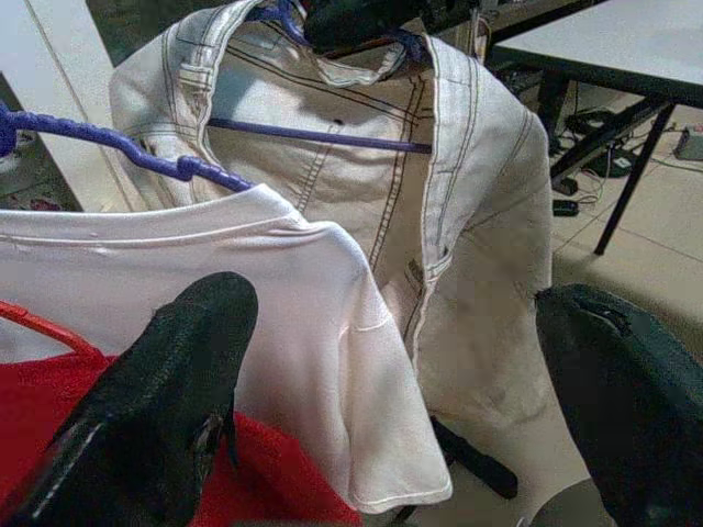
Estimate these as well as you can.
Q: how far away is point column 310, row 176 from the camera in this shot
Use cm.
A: 39.2 centimetres
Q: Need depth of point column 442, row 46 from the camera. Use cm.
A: 29.6 centimetres
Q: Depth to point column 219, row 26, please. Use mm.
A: 291 millimetres
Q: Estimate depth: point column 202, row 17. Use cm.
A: 29.7 centimetres
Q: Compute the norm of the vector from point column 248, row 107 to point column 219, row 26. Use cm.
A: 7.0 centimetres
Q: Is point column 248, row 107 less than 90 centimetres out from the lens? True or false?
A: true
